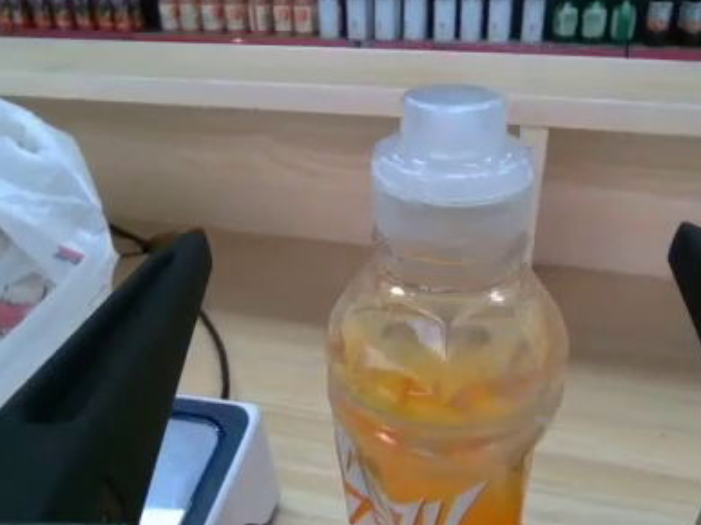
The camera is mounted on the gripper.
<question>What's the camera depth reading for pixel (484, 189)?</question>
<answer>4.6 inches</answer>
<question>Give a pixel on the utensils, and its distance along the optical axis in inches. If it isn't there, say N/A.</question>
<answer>N/A</answer>
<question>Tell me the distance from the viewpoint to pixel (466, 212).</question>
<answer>4.7 inches</answer>
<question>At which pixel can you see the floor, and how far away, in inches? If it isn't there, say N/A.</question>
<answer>N/A</answer>
